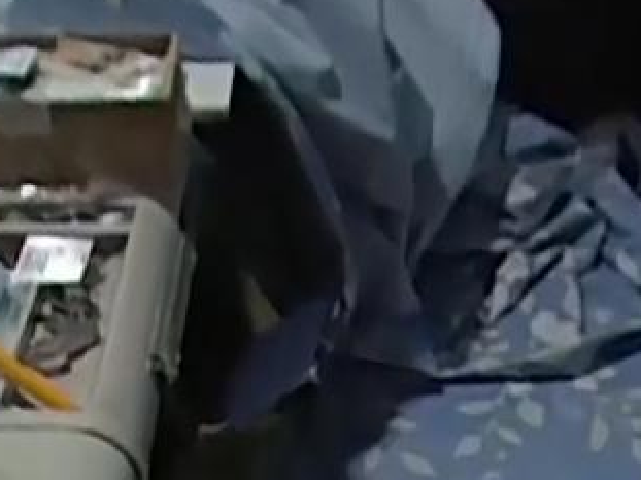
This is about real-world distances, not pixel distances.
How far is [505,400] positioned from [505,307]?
100mm

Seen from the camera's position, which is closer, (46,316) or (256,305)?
(46,316)

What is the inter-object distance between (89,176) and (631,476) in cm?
49.5

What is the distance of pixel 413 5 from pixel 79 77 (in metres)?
0.374

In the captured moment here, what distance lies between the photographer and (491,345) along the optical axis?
41.45 inches

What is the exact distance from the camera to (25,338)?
526 millimetres

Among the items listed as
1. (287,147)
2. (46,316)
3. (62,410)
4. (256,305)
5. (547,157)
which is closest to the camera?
(62,410)

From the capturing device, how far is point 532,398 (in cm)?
100.4

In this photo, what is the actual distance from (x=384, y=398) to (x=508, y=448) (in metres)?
0.103

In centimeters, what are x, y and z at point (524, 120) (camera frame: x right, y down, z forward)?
(17.0, -10.0, 106.6)

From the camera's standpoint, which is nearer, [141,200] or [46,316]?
[46,316]

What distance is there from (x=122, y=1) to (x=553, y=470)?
1.508ft

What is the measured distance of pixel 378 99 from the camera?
0.882 meters

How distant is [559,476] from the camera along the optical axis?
93.2cm

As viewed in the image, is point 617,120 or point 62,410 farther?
point 617,120

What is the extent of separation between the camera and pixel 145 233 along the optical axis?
587 mm

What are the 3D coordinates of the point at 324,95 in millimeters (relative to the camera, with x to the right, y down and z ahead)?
(3, -96, 849)

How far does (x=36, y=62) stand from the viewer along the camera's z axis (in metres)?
0.651

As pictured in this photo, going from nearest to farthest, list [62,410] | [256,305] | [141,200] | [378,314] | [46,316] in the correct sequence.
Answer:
[62,410], [46,316], [141,200], [256,305], [378,314]

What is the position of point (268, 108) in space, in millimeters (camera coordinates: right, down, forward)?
(-32, -83, 801)

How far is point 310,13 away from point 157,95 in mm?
276

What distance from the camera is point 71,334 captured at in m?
0.531

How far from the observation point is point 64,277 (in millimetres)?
556
